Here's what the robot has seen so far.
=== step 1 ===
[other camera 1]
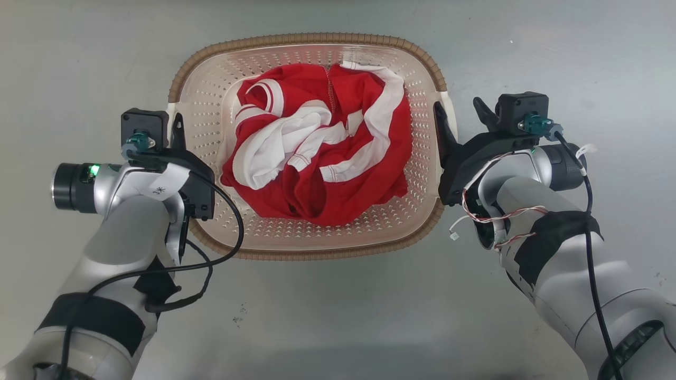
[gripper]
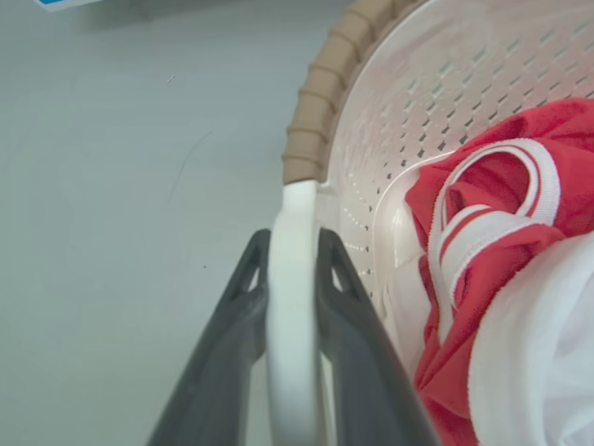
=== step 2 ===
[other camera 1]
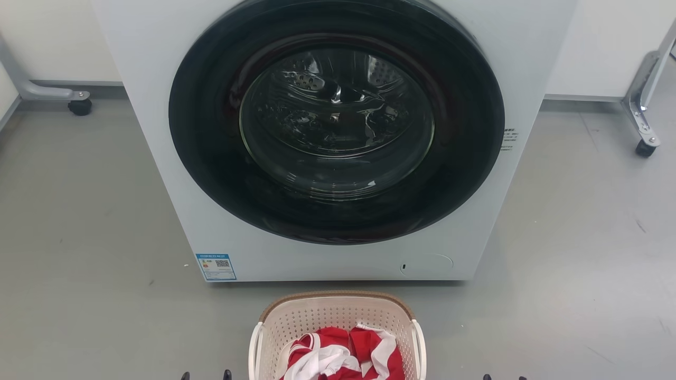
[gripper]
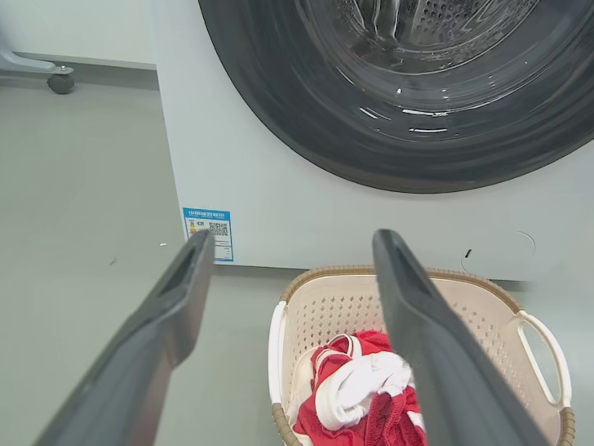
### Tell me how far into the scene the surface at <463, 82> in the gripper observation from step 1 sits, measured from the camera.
The surface at <463, 82> in the gripper observation from step 1 sits about 16.0 cm away.

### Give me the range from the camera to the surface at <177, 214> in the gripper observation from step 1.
Close to 25.2 cm.

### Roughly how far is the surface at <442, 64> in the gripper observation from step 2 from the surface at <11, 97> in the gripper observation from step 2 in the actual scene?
Best guess: 115.2 cm.

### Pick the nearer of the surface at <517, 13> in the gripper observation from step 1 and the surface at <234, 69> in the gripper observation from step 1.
Should be the surface at <517, 13> in the gripper observation from step 1.

